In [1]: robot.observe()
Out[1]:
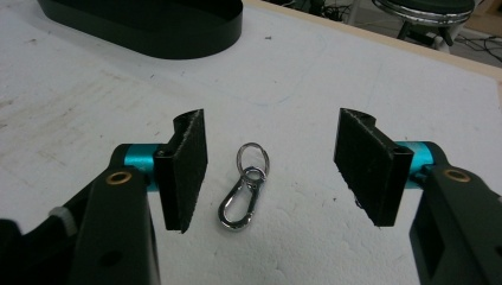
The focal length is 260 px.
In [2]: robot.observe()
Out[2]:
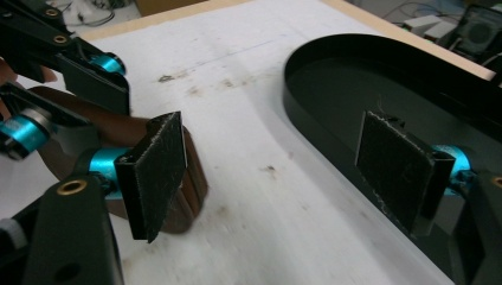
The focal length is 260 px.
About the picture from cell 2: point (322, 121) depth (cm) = 24
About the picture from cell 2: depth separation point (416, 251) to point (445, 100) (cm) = 9
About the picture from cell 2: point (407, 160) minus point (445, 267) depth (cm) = -7
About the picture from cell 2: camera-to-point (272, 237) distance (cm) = 17
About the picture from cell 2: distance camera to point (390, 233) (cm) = 17
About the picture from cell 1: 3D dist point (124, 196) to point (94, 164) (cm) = 15
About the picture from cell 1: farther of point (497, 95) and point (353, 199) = point (497, 95)
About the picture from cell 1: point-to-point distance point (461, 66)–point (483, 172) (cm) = 17
